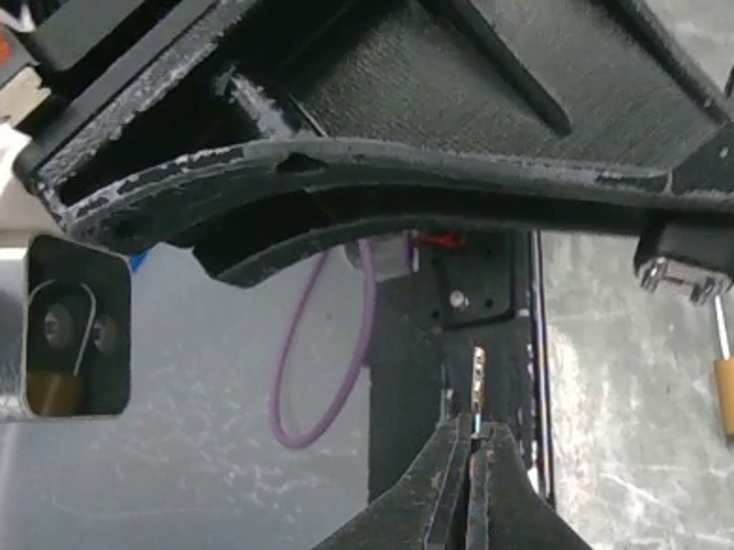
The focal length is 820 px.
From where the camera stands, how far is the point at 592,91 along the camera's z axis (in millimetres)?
138

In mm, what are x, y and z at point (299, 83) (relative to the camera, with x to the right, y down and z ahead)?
(-11, -34, 153)

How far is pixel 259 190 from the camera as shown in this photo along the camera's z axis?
154 millimetres

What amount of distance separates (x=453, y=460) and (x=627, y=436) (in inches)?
14.90

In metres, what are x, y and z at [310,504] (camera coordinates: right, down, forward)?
(-0.037, 0.156, 0.556)

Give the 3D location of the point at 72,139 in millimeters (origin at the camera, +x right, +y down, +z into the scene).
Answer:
(-47, -22, 145)

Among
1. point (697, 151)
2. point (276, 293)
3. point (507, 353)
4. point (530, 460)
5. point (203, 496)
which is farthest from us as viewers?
point (276, 293)

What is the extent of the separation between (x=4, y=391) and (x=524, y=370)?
1.236 feet

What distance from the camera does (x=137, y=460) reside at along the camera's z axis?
659mm

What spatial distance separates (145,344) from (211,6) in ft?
1.953

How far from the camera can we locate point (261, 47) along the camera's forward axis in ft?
0.485

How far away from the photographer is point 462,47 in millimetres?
145

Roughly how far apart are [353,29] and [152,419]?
0.565 meters

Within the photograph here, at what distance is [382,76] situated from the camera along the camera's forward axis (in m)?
0.149

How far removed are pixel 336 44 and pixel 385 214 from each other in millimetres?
45

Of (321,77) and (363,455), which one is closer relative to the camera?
(321,77)

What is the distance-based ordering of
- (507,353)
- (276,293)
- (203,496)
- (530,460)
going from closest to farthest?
(530,460)
(507,353)
(203,496)
(276,293)

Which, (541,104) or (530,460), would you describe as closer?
(541,104)

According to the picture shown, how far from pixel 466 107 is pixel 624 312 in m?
0.383

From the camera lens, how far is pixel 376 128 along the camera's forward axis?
0.485 feet

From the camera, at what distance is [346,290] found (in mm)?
616

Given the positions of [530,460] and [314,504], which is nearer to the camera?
[530,460]

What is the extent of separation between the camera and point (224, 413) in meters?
0.630
